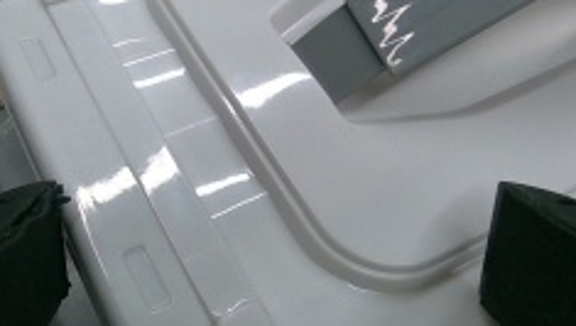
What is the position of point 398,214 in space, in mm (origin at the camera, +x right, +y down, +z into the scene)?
(24, 12, 122)

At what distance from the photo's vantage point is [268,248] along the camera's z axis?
4.34 inches

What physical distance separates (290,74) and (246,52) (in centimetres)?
1.3

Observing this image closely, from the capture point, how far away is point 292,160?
123 mm

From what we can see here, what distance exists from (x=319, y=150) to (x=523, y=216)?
0.162ft

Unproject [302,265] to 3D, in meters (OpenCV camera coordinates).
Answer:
(0.003, 0.021, 0.109)

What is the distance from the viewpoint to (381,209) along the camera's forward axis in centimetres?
12.1

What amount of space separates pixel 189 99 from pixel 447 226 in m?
0.068

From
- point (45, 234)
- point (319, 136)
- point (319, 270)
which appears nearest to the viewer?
point (45, 234)

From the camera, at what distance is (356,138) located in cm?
13.5

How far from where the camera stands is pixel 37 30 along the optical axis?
11.7 cm

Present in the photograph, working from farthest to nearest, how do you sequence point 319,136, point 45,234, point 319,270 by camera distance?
point 319,136
point 319,270
point 45,234

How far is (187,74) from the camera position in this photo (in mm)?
139

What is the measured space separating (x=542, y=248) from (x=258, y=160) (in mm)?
60

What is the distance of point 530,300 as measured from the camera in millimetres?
90

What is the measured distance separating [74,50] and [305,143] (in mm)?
58

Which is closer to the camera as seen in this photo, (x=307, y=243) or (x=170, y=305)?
(x=170, y=305)

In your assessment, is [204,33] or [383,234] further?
[204,33]

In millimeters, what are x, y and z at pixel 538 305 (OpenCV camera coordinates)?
(40, 23, 89)

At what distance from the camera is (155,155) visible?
0.104 metres

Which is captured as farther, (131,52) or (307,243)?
(131,52)

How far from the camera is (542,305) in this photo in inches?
3.47
